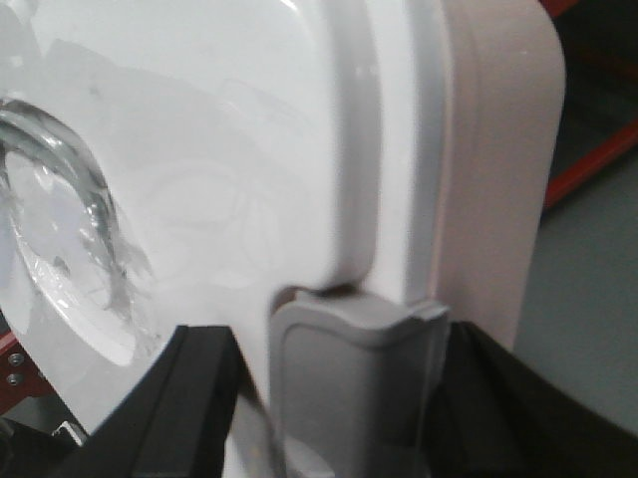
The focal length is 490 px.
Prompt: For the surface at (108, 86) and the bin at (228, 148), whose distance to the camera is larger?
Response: The surface at (108, 86).

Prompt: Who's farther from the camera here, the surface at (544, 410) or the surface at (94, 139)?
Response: The surface at (94, 139).

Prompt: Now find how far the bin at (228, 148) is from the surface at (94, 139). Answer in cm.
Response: About 5.6 centimetres.

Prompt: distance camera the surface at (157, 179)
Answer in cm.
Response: About 11.7 centimetres.

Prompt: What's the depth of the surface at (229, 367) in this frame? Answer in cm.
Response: About 10.4 centimetres.

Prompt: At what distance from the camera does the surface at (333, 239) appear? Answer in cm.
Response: About 8.7 centimetres.

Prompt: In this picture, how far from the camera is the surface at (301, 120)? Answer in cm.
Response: About 8.2 centimetres.

